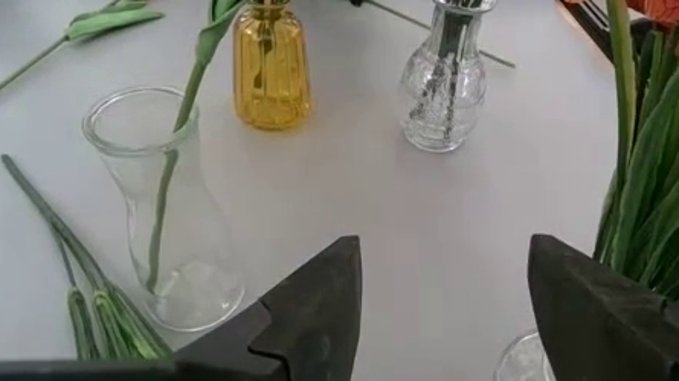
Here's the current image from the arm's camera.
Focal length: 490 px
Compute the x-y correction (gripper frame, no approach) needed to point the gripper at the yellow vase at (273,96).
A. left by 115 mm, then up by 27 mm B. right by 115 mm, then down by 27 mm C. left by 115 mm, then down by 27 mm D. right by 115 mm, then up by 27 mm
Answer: C
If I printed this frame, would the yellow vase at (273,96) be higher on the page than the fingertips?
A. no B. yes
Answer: B
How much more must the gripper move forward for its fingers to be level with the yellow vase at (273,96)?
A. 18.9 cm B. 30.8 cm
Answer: B
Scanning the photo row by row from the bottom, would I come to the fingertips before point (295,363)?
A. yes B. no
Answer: B
